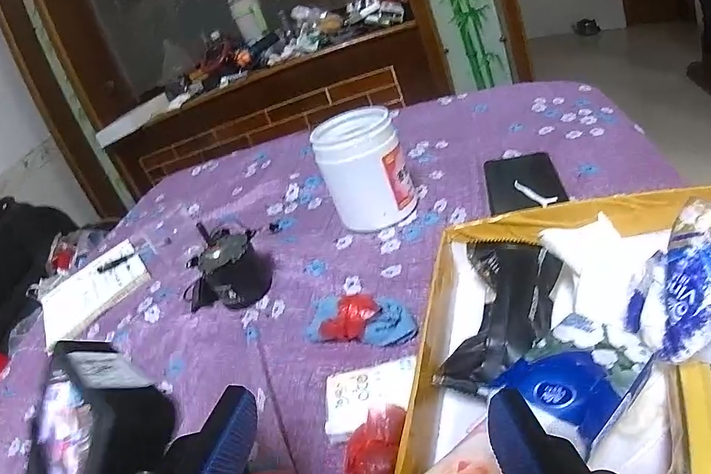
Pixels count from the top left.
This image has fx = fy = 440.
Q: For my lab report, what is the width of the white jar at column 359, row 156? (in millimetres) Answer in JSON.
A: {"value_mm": 82}
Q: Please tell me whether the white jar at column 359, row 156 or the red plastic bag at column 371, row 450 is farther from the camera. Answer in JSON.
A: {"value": "white jar"}
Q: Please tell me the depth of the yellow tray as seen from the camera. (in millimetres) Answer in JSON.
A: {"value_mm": 283}
